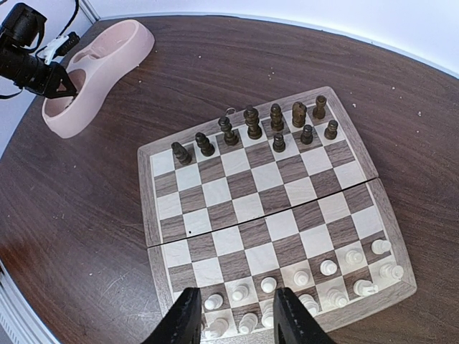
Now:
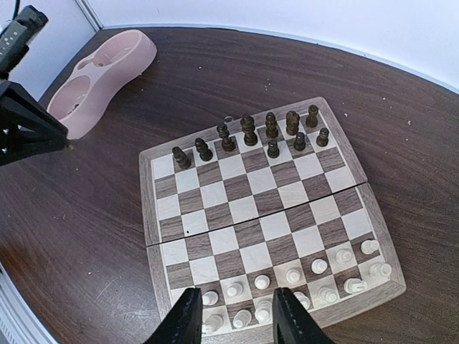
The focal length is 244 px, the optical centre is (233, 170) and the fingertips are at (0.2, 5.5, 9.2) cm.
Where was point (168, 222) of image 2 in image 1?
[169, 221]
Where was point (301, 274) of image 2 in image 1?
[309, 276]
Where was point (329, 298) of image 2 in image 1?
[339, 302]
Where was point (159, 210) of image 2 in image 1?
[159, 209]
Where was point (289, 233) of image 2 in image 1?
[296, 232]
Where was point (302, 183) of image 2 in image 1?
[310, 179]
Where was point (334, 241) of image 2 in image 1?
[344, 241]
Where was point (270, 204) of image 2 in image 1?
[277, 202]
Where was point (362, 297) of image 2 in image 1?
[372, 298]
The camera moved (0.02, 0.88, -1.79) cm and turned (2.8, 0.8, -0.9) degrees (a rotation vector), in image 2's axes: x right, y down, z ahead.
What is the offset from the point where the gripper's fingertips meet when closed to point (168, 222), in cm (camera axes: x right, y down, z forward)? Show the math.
Match in image 1: (169, 221)
Lens distortion: small
Without the rotation = (169, 221) rotated by (-2.8, -0.8, 0.9) degrees = (164, 233)
Shift in y = 233 - 222 = 11 px
Pixels from centre = 233 - 170 = 63 px
Depth = (focal length * move down - pixels from centre * move ahead) / shift = (244 * 0.88 - 63 * (-1.79)) / 11 = (214.72 - (-112.77)) / 11 = 327.49 / 11 = 29.8 cm
Right of the camera ~ -8.3 cm
Down from the camera ~ 6.6 cm
Offset = (right, down, depth) - fingertips = (-8.3, 6.6, 29.8) - (0.2, 5.5, 9.2) = (-8.5, 1.1, 20.6) cm
Between the fingers? no
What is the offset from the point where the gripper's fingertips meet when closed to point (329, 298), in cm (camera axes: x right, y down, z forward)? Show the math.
Match in image 1: (339, 302)
Lens distortion: too large to triangulate
Depth ~ 22.1 cm
Right of the camera ~ 10.3 cm
Down from the camera ~ 13.7 cm
Offset = (right, down, depth) - fingertips = (10.3, 13.7, 22.1) - (0.2, 5.5, 9.2) = (10.1, 8.2, 12.9) cm
Between the fingers? no
